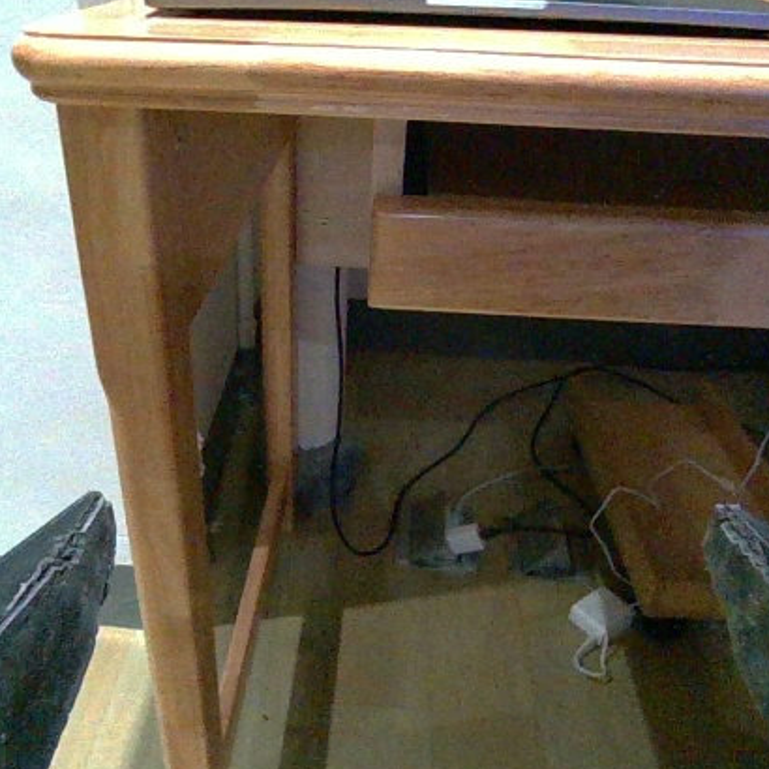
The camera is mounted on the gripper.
How far must the jaws travel forward to reach the level of the desk leg at (124, 154) in centimetres? A rough figure will do. Answer: 24cm
Find the left/right offset of the desk leg at (124, 154) relative to the tips of the gripper. [centimetres] A rough figure will do. Answer: 10cm to the left
